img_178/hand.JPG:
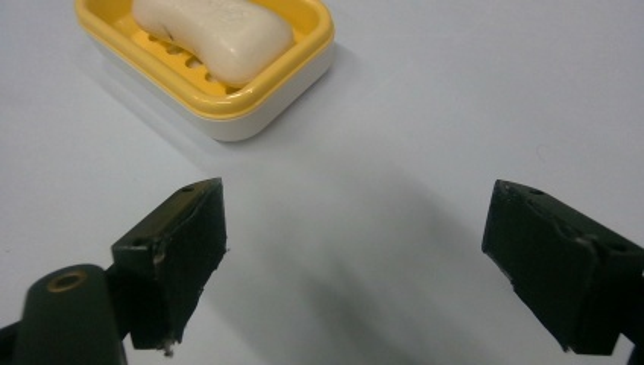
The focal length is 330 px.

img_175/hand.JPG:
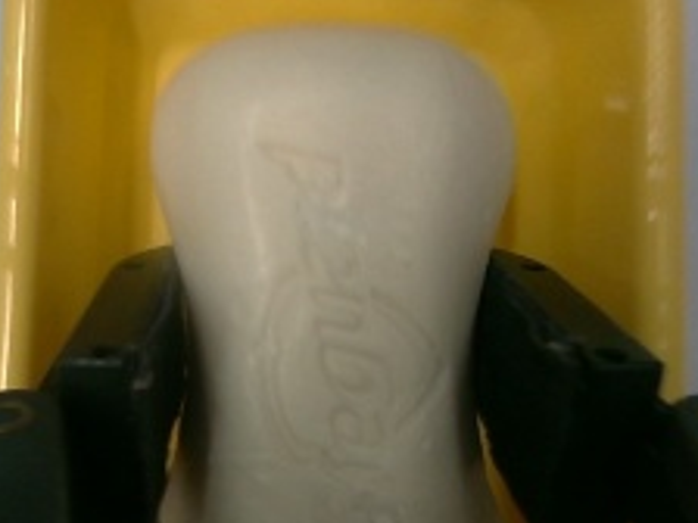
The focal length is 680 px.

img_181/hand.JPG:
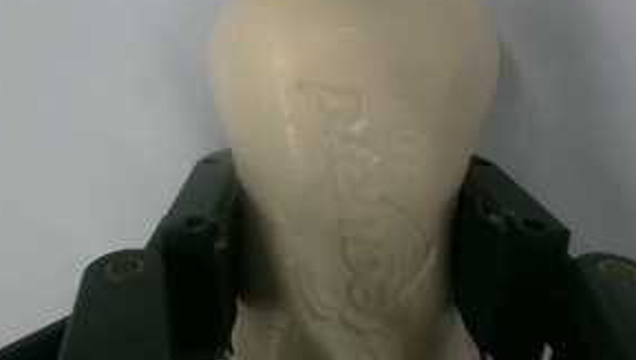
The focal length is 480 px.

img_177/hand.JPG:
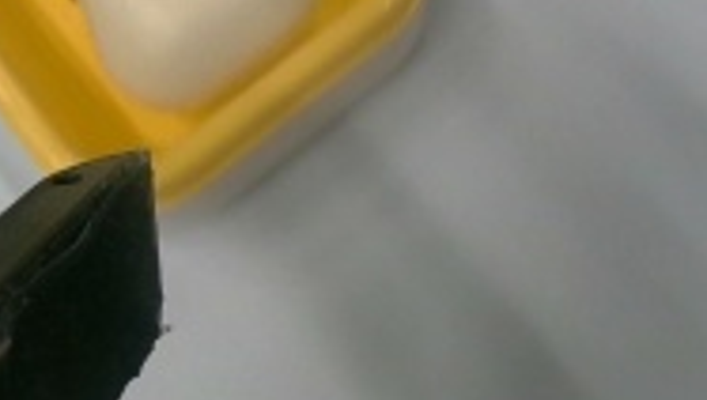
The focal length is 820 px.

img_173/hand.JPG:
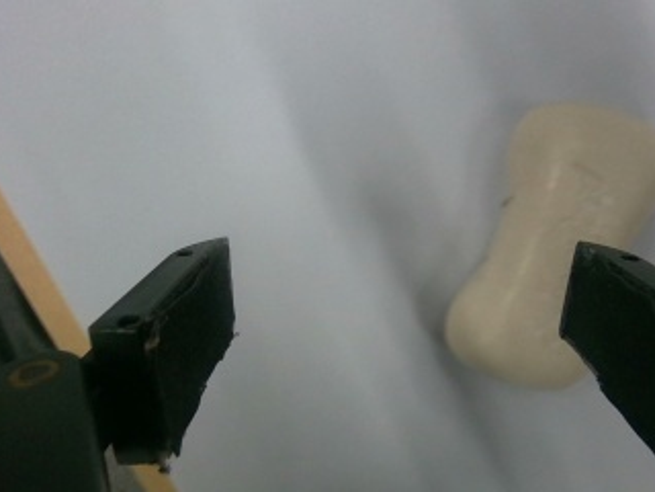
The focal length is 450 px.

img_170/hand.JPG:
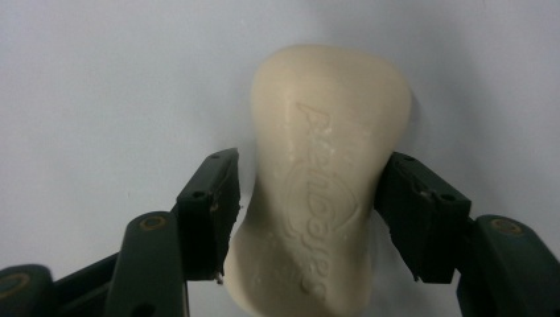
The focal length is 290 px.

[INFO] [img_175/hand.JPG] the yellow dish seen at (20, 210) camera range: 9 cm.
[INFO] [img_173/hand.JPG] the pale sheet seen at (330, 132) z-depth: 16 cm.
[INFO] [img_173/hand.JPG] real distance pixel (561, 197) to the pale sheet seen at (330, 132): 8 cm.
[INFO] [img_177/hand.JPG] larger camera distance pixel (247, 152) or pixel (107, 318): Pixel (247, 152).
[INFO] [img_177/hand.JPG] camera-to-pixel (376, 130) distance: 20 cm.
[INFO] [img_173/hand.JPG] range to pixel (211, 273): 9 cm.
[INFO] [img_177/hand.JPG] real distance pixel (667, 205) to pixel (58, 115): 14 cm.
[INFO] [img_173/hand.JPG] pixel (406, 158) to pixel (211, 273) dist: 10 cm.
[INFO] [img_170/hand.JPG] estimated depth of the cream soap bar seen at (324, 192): 7 cm.
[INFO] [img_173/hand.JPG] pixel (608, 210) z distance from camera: 12 cm.
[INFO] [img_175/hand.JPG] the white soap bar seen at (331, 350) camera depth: 7 cm.
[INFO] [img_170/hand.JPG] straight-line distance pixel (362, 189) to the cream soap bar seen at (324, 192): 1 cm.
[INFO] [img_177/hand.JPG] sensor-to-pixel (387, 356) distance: 18 cm.
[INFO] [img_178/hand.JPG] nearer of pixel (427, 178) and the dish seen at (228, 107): The dish seen at (228, 107).
